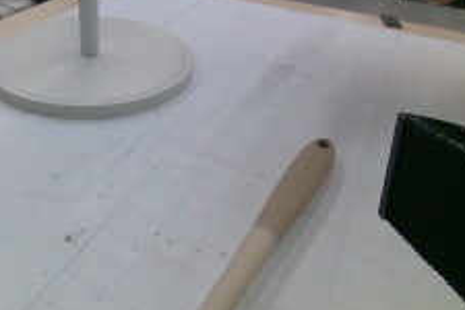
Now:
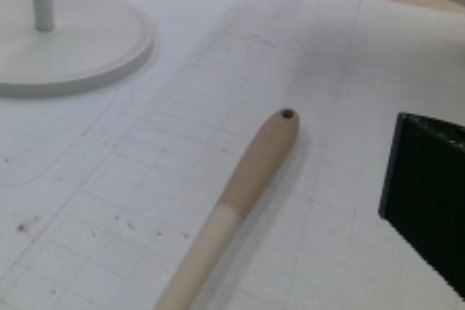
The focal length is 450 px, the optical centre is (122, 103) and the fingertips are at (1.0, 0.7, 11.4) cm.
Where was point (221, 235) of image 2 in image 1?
[257, 255]
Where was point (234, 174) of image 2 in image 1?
[270, 199]
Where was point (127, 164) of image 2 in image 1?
[167, 184]
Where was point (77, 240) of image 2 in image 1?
[120, 253]
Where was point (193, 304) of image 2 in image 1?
out of view
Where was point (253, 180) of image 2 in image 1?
[289, 205]
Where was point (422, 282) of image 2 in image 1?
out of view
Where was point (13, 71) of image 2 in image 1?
[60, 93]
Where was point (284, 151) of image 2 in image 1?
[319, 179]
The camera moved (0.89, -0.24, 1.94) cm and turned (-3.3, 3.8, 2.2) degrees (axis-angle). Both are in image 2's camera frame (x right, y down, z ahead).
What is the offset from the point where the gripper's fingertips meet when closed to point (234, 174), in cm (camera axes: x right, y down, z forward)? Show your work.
Same point in image 1: (270, 199)
Lens distortion: small
With the camera's turn undone = (270, 199) rotated by (3.3, -3.8, -2.2) degrees = (239, 166)
Shift in y = 166 - 174 = -8 px, too small to triangulate
Estimated depth ~ 27.3 cm
Right of the camera = (x - centre x) * depth / focal length = (234 - 122) * 27.3 / 450 = 6.8 cm
Down from the camera = (y - centre y) * depth / focal length = (174 - 103) * 27.3 / 450 = 4.3 cm
From the fingertips = (right, down, depth) - fingertips = (6.8, 4.3, 27.3) - (1.0, 0.7, 11.4) = (5.8, 3.6, 15.9) cm
Between the fingers? no
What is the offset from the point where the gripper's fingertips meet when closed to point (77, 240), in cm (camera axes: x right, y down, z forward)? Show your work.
Same point in image 1: (120, 253)
Lens distortion: small
With the camera's turn undone = (120, 253) rotated by (3.3, -3.8, -2.2) degrees = (96, 226)
Shift in x = 96 - 77 = 19 px
Pixels from centre = 96 - 122 = -26 px
Depth = (focal length * move right - pixels from centre * move ahead) / shift = (450 * 0.89 - (-26) * 1.94) / 19 = (400.5 - (-50.44)) / 19 = 450.94 / 19 = 23.7 cm
Right of the camera = (x - centre x) * depth / focal length = (77 - 122) * 23.7 / 450 = -2.4 cm
Down from the camera = (y - centre y) * depth / focal length = (240 - 103) * 23.7 / 450 = 7.2 cm
From the fingertips = (right, down, depth) - fingertips = (-2.4, 7.2, 23.7) - (1.0, 0.7, 11.4) = (-3.4, 6.5, 12.3) cm
Between the fingers? no
